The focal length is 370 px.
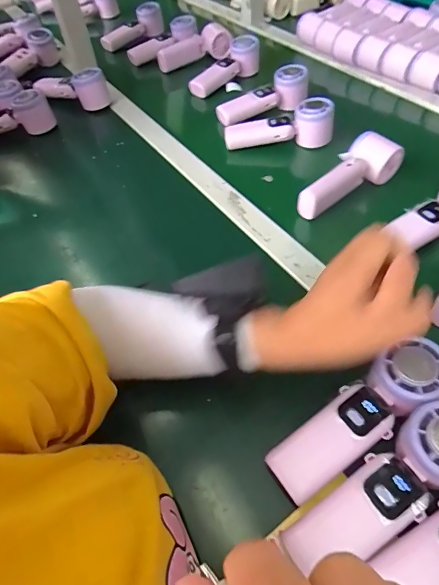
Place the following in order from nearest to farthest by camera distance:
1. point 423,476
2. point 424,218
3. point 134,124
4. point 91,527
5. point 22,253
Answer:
point 91,527, point 423,476, point 424,218, point 22,253, point 134,124

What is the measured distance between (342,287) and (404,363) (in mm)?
97

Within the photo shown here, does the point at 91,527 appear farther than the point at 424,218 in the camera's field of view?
No

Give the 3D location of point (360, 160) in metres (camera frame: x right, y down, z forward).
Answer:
(0.185, -0.173, 0.482)

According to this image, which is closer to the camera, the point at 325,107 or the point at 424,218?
the point at 424,218

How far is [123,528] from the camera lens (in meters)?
0.20

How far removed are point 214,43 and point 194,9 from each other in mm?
484

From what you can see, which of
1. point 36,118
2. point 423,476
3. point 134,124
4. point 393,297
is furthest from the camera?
point 134,124

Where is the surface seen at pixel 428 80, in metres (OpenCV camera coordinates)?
(0.367, -0.373, 0.645)

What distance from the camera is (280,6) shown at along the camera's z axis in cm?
85.8

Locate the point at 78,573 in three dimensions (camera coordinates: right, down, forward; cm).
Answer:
(-6.5, 13.0, 16.9)

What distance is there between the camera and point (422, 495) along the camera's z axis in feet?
0.84

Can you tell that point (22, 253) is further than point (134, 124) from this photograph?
No

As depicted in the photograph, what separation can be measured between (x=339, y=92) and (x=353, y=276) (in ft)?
2.22

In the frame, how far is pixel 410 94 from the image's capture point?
0.66 m

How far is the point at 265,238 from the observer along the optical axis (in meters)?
0.47

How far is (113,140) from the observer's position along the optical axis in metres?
0.62

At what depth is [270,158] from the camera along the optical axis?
0.60 meters

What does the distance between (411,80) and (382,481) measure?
2.251 feet

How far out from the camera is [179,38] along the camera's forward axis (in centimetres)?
76.9

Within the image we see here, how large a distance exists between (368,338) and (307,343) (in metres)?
0.04

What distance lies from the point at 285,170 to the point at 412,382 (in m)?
0.43

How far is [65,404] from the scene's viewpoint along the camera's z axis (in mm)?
250
